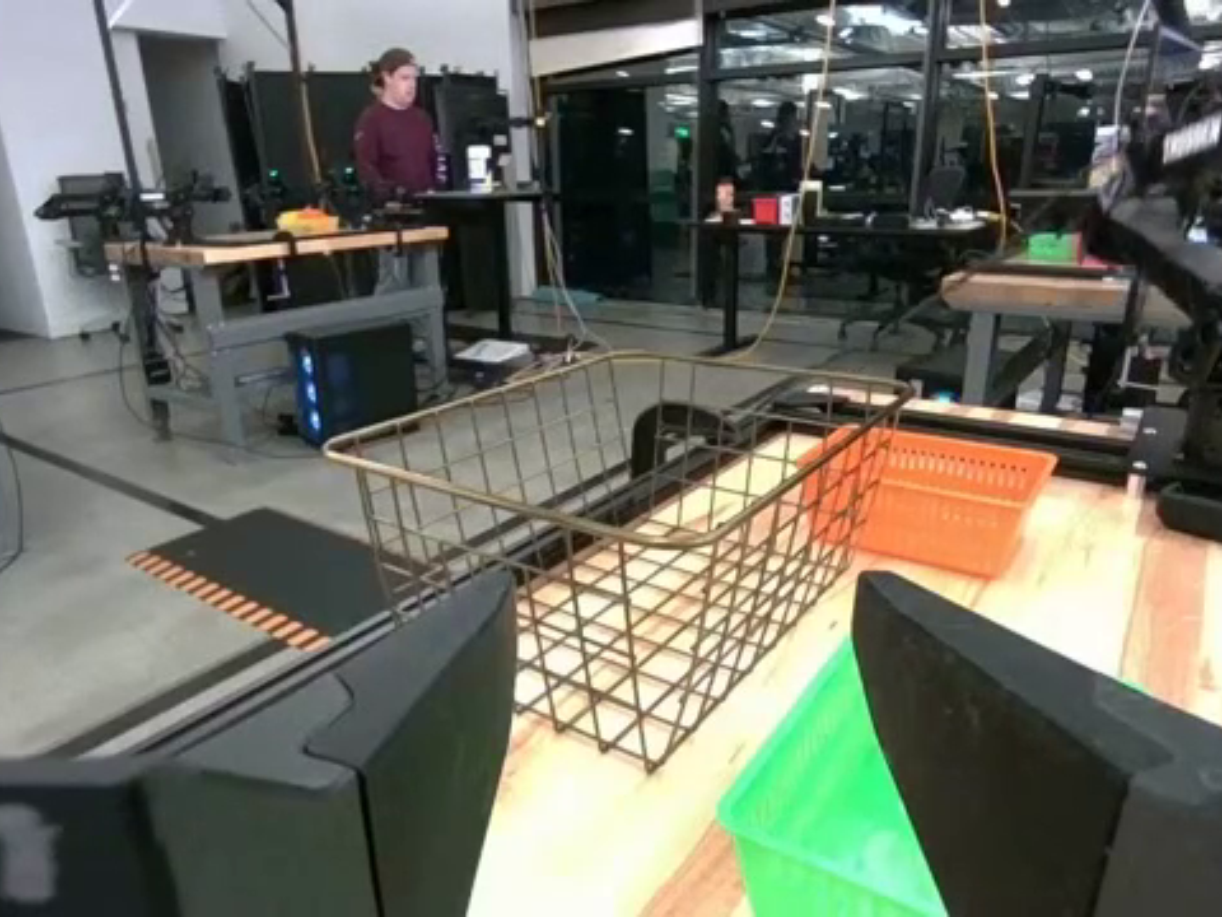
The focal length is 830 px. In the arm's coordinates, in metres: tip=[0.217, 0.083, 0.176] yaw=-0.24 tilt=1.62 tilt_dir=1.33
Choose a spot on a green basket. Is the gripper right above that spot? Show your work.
Green basket: pixel (813, 816)
Spot straight below the gripper: below the image
Gap right in the image ≈ 0.065 m
Gap up in the image ≈ 0.163 m
Image right, in the arm's axes = (cos(yaw), sin(yaw)) = (cos(-0.24), sin(-0.24)) = (0.971, -0.238)
Image up, in the arm's axes = (-sin(yaw), cos(yaw)) = (0.238, 0.971)
Move = gap right × image right + gap up × image up = 0.065 × (0.971, -0.238) + 0.163 × (0.238, 0.971) = (0.102, 0.143) m
New position = tip + move = (0.217, 0.083) + (0.102, 0.143) = (0.319, 0.226) m
Length of the move = √(0.102² + 0.143²) = 0.176 m
Lined up (within 0.02 m)? 0.176 ≥ 0.02, so no
